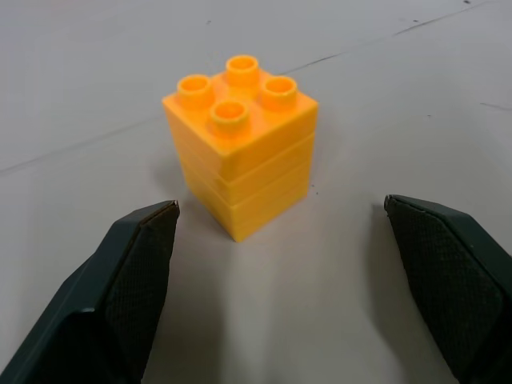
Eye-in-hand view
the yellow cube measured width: 0.047 m
